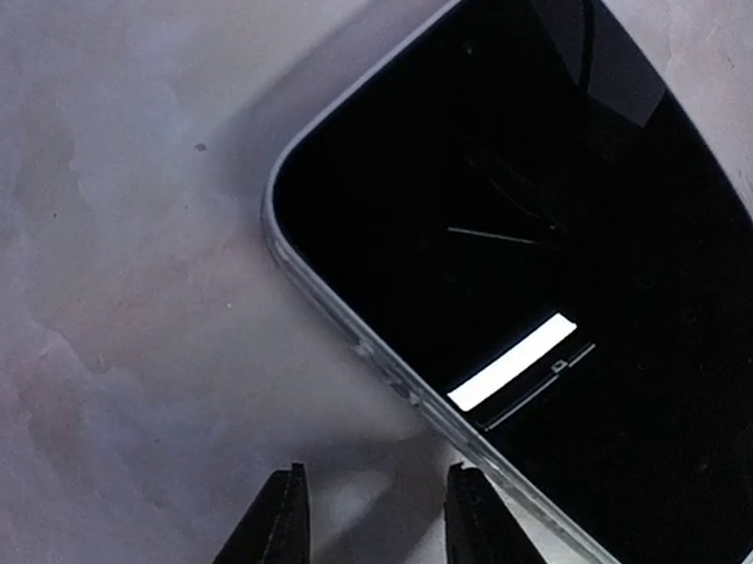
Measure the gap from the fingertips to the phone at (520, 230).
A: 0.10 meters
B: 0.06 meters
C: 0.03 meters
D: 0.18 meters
B
